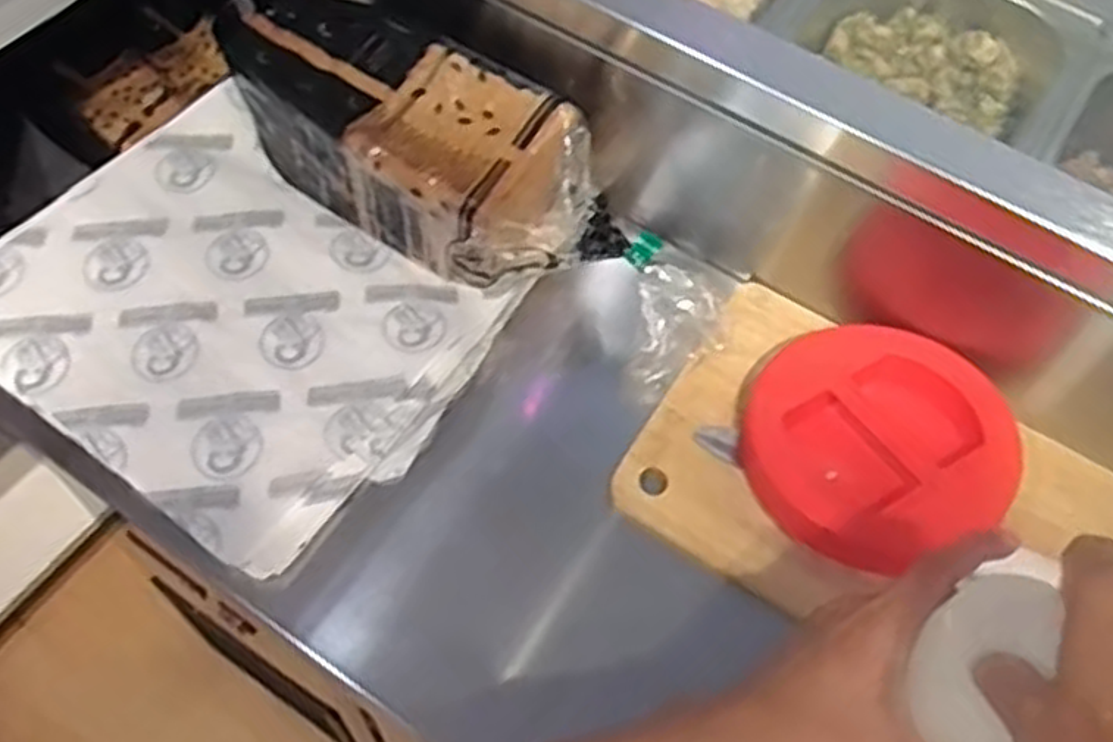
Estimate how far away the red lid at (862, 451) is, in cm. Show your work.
Edge pixels: (736, 452), (1022, 452)
True size ~ 18.0 cm
Size in the image = 1022 - 736 = 286 px
Focal length ~ 990 px
Depth = focal length * true size / size in the image = 990 * 18.0 / 286 = 62.3 cm
